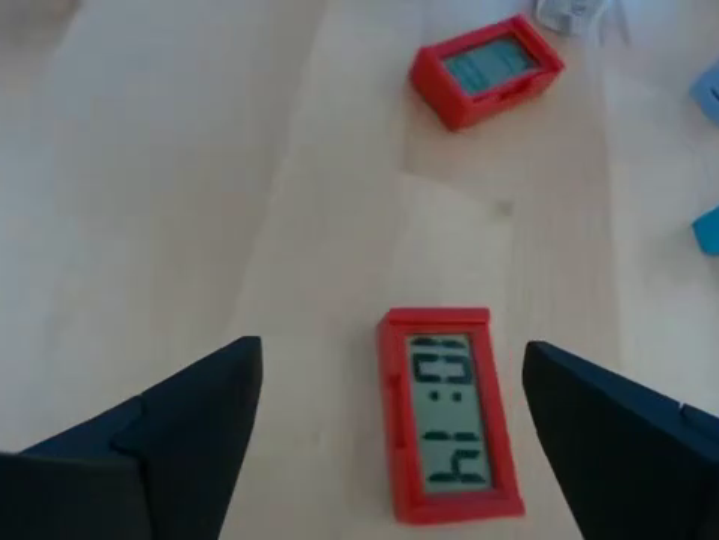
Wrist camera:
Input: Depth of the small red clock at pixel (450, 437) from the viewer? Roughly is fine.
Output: About 14 centimeters.
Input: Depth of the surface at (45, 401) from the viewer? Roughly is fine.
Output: About 13 centimeters.
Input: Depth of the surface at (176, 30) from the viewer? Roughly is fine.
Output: About 20 centimeters.
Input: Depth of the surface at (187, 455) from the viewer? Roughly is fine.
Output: About 7 centimeters.
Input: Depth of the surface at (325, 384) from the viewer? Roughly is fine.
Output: About 15 centimeters.
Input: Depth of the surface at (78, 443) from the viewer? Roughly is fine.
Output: About 6 centimeters.
